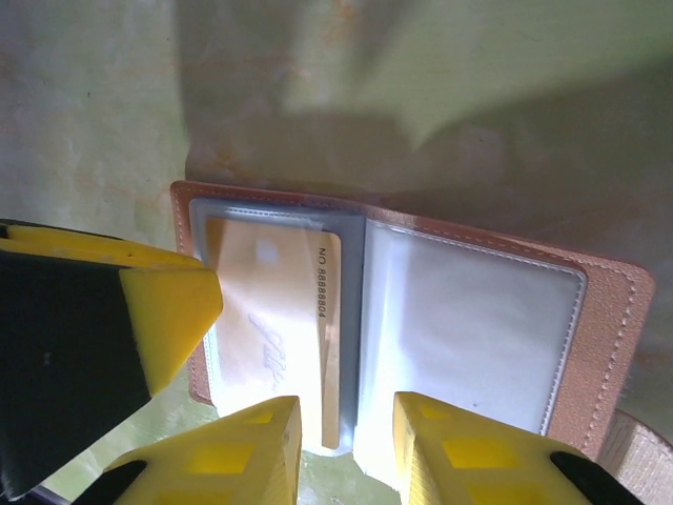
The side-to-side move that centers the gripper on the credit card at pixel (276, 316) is 25 mm to the left.
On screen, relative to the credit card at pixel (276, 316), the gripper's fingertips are lower.
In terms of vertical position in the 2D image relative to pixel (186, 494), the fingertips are further up.
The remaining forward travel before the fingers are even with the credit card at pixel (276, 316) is 55 mm.
